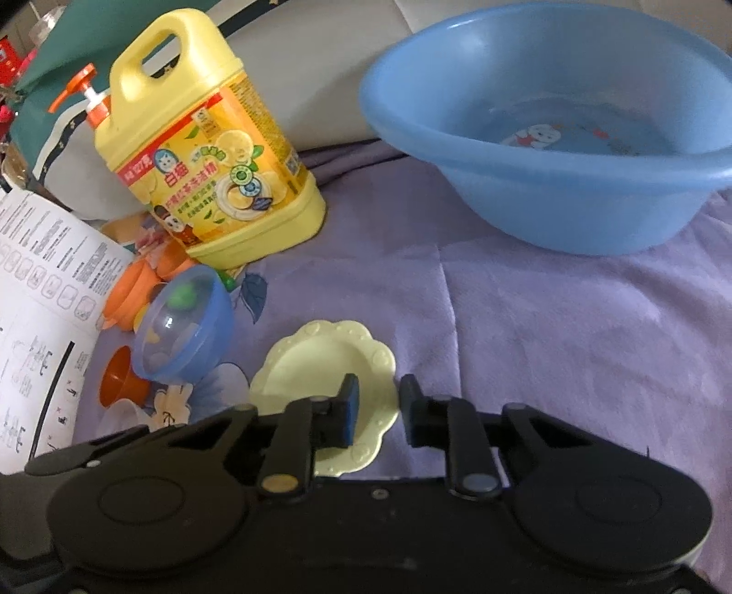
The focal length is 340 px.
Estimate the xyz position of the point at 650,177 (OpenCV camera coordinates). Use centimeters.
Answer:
(8.8, -4.0, 7.8)

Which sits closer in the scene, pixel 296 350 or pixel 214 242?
pixel 296 350

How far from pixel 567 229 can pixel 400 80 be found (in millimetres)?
151

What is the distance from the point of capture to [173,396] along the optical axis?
0.241 meters

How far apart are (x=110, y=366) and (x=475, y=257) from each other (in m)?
0.343

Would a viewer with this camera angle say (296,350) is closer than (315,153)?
Yes

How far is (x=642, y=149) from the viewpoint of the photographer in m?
0.186

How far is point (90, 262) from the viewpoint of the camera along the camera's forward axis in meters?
0.445

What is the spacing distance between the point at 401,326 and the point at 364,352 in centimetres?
3.9

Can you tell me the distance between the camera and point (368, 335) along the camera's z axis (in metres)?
0.168

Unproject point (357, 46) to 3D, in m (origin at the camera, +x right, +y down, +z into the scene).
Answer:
(-0.019, -0.248, 0.262)

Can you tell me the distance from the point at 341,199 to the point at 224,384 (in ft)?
0.614

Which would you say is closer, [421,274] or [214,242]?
[421,274]

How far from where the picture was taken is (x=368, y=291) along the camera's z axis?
220mm

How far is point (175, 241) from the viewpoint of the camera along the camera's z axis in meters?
0.375

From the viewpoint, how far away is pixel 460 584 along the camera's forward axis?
33 millimetres

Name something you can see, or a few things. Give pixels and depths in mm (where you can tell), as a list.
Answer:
- big blue basin (563, 124): 233 mm
- printed sheet (37, 297)

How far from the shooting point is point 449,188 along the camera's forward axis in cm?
24.8
